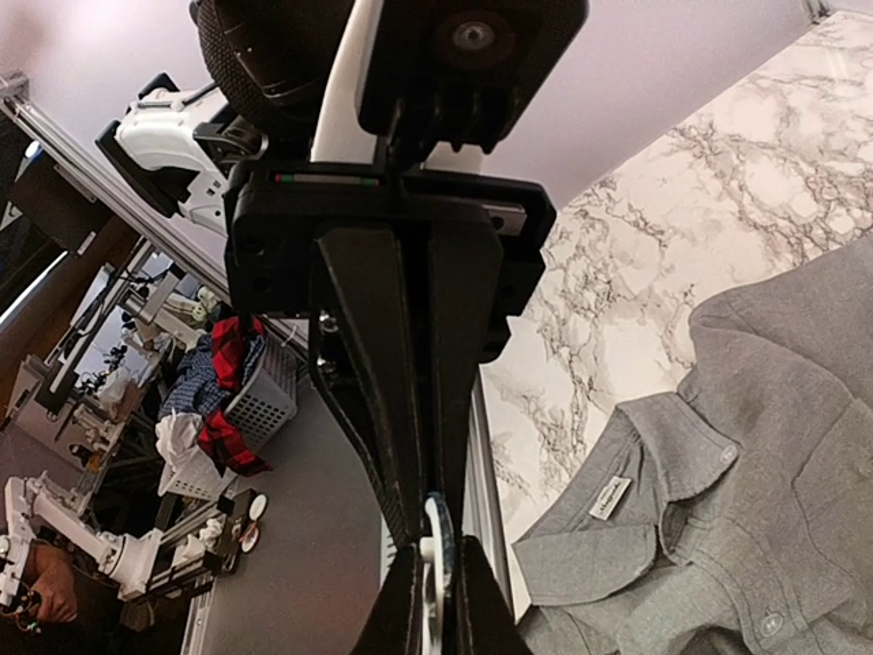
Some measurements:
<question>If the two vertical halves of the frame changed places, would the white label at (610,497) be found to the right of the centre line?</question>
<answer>No</answer>
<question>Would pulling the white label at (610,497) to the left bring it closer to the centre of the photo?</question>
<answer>Yes</answer>
